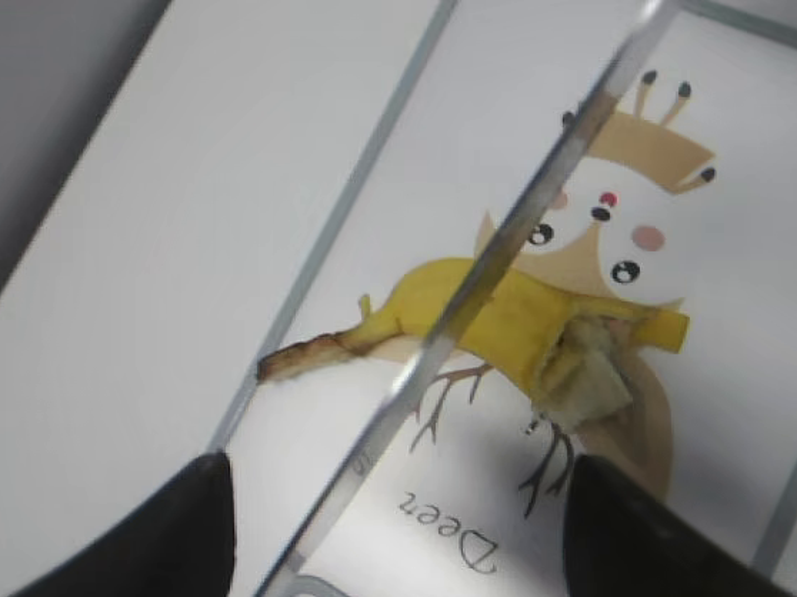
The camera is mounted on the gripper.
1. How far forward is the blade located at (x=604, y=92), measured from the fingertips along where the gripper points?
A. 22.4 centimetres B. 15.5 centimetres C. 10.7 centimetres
A
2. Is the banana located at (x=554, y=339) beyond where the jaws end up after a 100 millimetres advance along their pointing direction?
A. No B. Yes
B
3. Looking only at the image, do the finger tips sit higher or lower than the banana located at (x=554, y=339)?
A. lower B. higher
A
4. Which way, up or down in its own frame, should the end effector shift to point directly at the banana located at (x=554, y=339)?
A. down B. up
A
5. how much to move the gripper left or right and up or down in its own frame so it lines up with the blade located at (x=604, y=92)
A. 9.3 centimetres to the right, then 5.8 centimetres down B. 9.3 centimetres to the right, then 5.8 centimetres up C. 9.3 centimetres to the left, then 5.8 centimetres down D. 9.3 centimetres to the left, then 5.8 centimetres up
B
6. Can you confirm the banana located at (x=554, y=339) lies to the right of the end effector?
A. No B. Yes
B
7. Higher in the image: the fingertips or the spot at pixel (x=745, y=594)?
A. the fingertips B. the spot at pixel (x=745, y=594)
A
